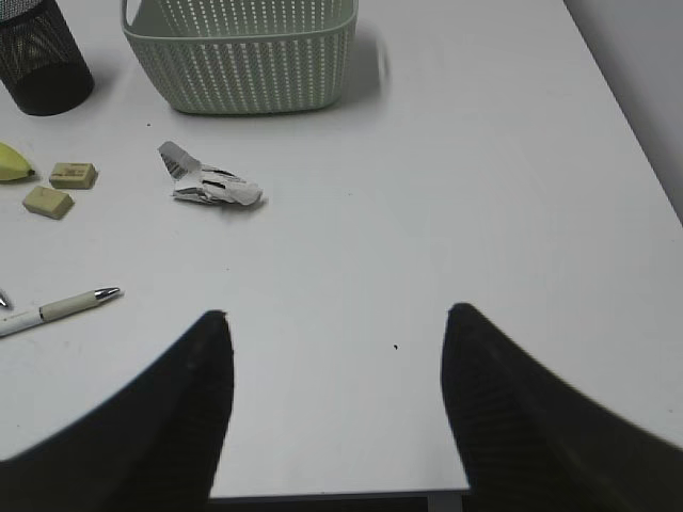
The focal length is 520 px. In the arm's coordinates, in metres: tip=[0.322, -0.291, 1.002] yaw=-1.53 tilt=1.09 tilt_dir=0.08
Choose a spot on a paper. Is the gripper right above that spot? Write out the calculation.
Paper: at (208, 182)
Going straight down, the gripper lands: below the picture
Error right in the picture: about -0.119 m
Error up in the picture: about 0.251 m
Picture right, in the arm's axes = (cos(yaw), sin(yaw)) = (cos(-1.53), sin(-1.53)) = (0.041, -0.999)
Picture up, in the arm's axes = (-sin(yaw), cos(yaw)) = (0.999, 0.041)
Move = error right * picture right + error up * picture up = -0.119 * (0.041, -0.999) + 0.251 * (0.999, 0.041) = (0.246, 0.129) m
Goal = tip + move = (0.322, -0.291) + (0.246, 0.129) = (0.568, -0.162) m
Length of the move = sqrt(0.246^2 + 0.129^2) = 0.278 m
Lined up (within 0.02 m)? 0.278 >= 0.02, so no
